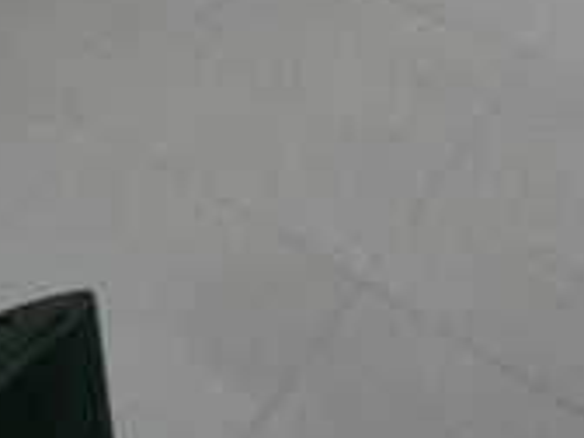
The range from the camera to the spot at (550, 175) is 211 mm.
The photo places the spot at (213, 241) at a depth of 224 mm.
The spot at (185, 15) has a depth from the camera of 272 mm.
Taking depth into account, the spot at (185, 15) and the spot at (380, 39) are 69 mm apart.
